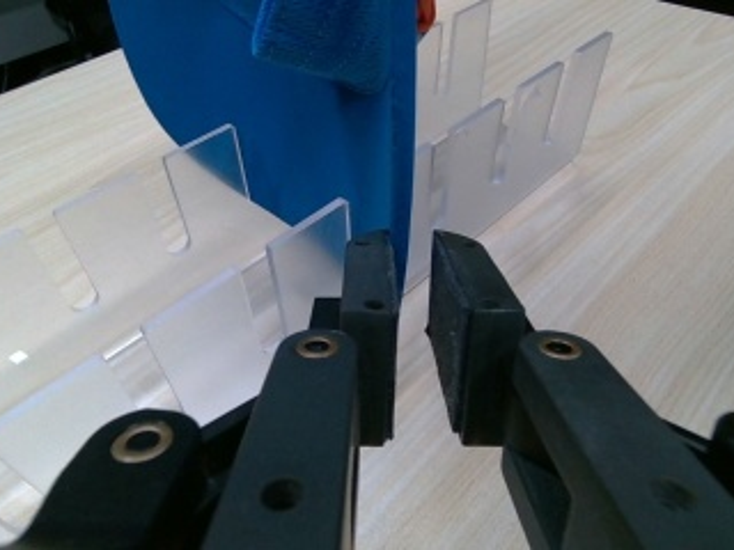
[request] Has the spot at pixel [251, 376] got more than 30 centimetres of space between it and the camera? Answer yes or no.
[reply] No
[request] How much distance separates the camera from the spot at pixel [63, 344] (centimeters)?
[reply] 18.5
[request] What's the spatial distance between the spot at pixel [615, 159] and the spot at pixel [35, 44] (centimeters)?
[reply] 156.2
